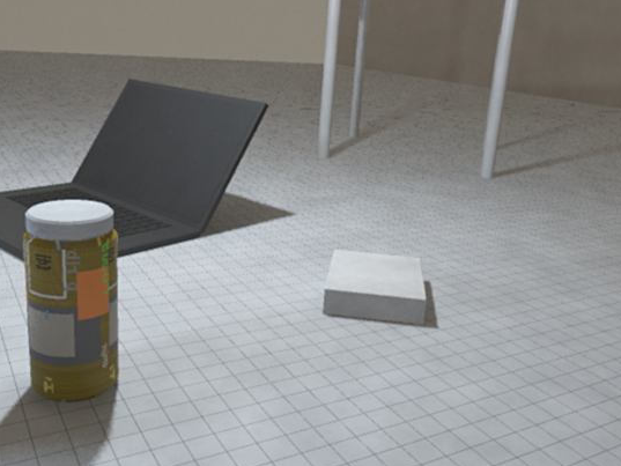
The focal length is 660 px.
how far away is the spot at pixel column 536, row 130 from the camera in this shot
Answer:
235.4 cm or so.
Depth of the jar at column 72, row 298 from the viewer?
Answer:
The camera is 48.9 cm from the jar at column 72, row 298.
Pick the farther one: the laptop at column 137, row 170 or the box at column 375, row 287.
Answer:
The laptop sits farther back.
